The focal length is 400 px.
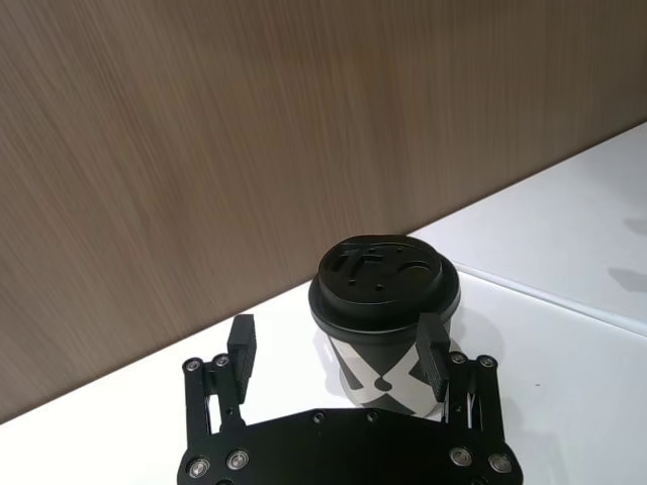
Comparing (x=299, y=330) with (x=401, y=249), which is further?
(x=299, y=330)

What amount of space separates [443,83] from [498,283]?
211mm

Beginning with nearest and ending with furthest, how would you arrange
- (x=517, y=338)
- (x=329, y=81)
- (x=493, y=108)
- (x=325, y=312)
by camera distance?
(x=325, y=312) < (x=517, y=338) < (x=329, y=81) < (x=493, y=108)

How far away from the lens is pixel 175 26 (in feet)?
0.930

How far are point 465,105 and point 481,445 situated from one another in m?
0.402

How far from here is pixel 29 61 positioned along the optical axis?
25.4 centimetres

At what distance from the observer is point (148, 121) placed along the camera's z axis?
299 millimetres

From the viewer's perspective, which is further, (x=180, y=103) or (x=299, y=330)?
(x=299, y=330)

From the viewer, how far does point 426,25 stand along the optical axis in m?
0.373

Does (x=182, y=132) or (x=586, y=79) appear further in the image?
(x=586, y=79)

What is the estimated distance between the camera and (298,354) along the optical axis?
334 mm

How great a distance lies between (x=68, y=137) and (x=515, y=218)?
430mm

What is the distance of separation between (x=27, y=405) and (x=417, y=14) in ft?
1.613

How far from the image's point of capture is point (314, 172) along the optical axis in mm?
383

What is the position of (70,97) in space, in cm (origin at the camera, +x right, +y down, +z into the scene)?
(-17.4, -10.1, 27.1)

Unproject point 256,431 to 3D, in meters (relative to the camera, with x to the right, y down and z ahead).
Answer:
(-0.019, 0.054, 0.114)

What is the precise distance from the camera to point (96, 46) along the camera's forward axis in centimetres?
26.7

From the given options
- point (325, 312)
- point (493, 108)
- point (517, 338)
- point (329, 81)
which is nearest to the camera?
point (325, 312)

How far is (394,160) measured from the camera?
420 millimetres

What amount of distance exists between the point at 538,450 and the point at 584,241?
240mm

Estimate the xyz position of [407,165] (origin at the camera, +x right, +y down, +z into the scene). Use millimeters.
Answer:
(92, -86, 430)

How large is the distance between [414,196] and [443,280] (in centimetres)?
25.4

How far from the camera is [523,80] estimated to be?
1.500 ft
